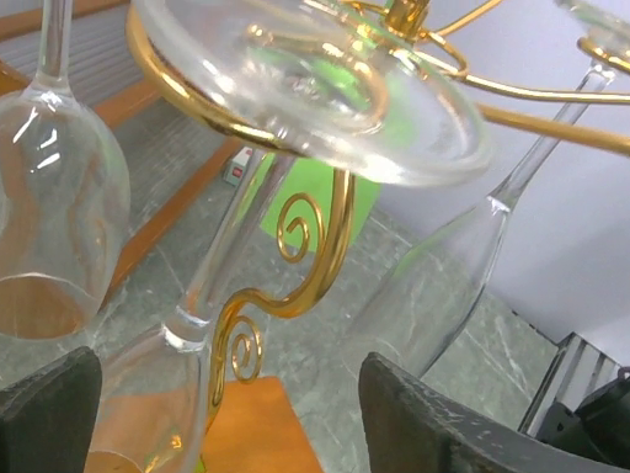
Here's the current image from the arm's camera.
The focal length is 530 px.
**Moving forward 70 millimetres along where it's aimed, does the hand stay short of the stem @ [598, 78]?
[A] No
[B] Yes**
B

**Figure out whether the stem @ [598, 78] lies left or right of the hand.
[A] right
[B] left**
A

